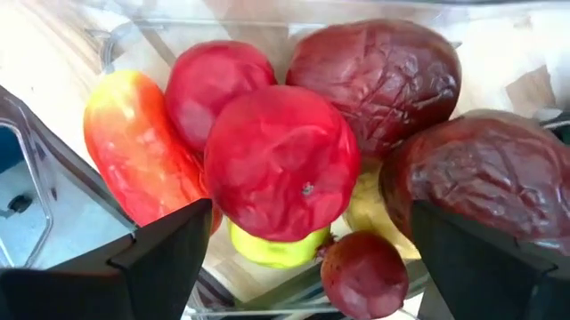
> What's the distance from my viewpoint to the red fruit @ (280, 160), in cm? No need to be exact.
10
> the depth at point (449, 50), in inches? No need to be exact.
5
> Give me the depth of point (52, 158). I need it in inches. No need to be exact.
8
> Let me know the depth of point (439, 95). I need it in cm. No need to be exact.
14
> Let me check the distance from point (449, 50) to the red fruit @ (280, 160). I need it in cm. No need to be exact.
10
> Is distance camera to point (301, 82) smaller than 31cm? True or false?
true
